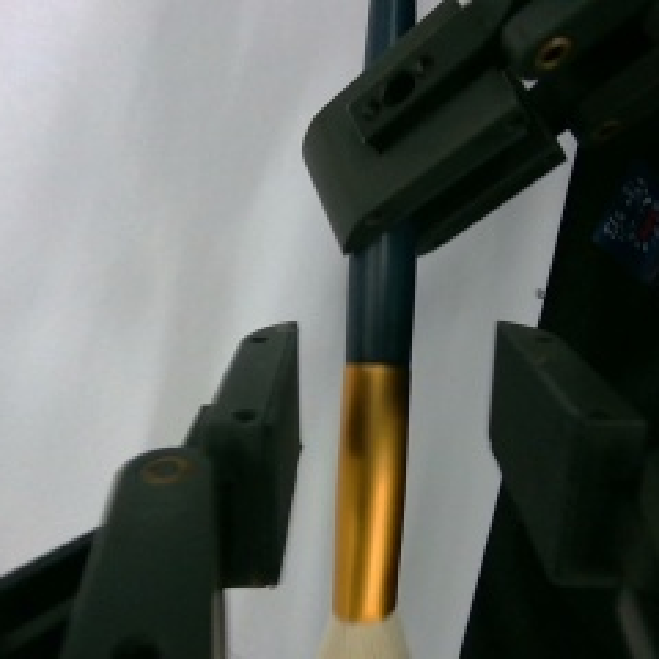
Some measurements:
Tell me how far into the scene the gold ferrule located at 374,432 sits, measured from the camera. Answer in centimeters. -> It's roughly 9.4 centimeters from the lens.
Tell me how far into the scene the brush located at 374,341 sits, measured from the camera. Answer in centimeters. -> It's roughly 9.3 centimeters from the lens.
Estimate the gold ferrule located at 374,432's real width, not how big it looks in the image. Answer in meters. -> About 0.010 meters, judging by the image.
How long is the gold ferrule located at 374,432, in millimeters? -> around 40 millimeters
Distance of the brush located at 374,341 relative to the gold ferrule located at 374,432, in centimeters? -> Just about 1.4 centimeters.
